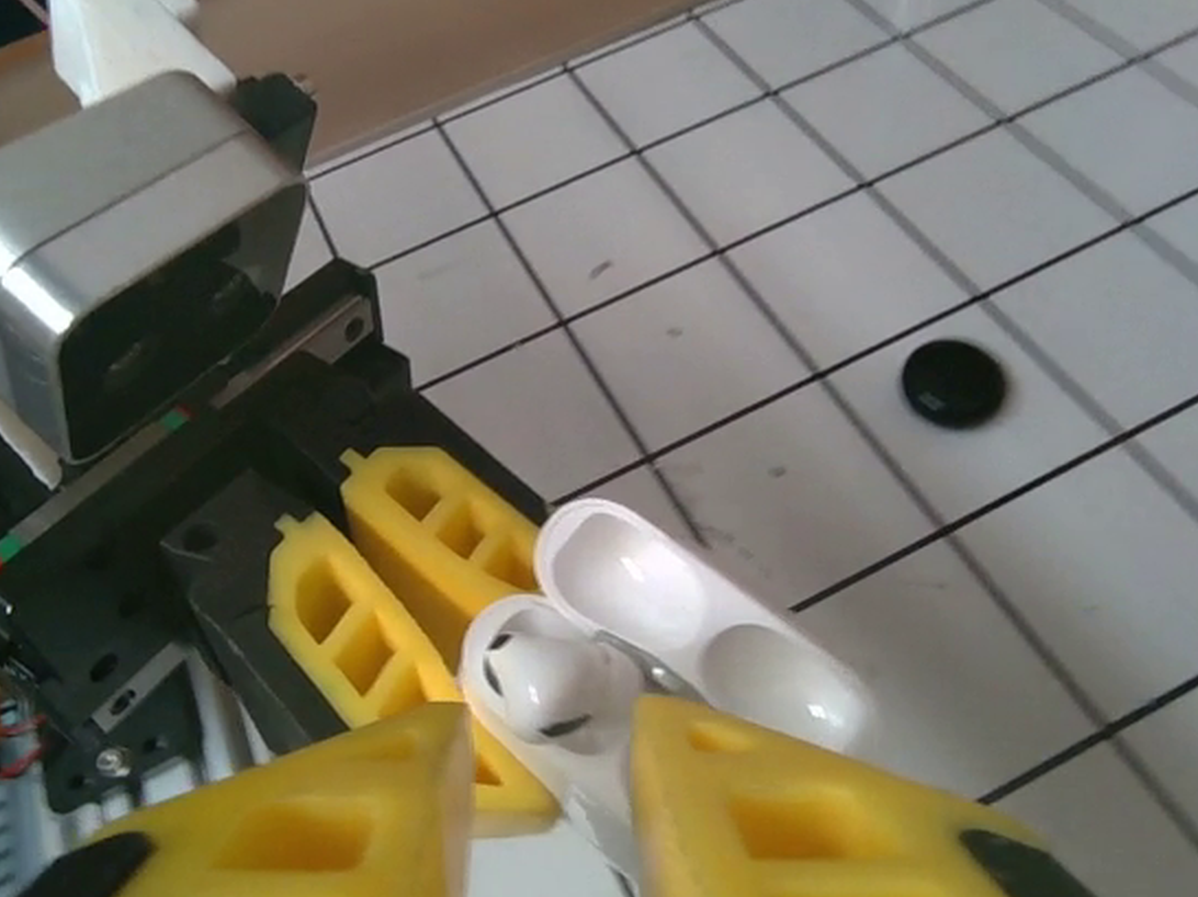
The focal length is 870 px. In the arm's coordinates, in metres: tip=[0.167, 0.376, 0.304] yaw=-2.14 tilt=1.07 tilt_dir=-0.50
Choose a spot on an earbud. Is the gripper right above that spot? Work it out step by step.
Earbud: pixel (564, 689)
Going straight down, the gripper lands at: (584, 816)
Gap right in the image ≈ -0.001 m
Gap up in the image ≈ 0.015 m
Image right, in the arm's axes = (cos(yaw), sin(yaw)) = (cos(-2.14), sin(-2.14)) = (-0.539, -0.842)
Image up, in the arm's axes = (-sin(yaw), cos(yaw)) = (0.842, -0.539)
Move = gap right × image right + gap up × image up = -0.001 × (-0.539, -0.842) + 0.015 × (0.842, -0.539) = (0.013, -0.007) m
Target = tip + move = (0.167, 0.376) + (0.013, -0.007) = (0.180, 0.369) m
Distance to move = √(0.013² + (-0.007)²) = 0.015 m
Lined up (within 0.02 m)? 0.015 < 0.02, so yes
